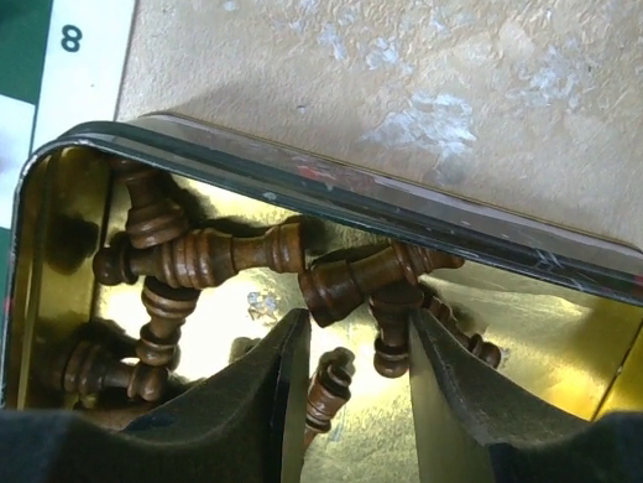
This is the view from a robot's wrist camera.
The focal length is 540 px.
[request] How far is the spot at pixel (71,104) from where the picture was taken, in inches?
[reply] I'd estimate 6.0 inches.
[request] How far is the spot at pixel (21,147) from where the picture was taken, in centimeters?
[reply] About 15.6 centimeters.
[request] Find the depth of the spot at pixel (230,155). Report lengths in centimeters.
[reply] 11.2 centimeters from the camera.
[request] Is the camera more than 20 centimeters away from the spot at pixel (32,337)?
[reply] no
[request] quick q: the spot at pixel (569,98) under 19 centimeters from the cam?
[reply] yes
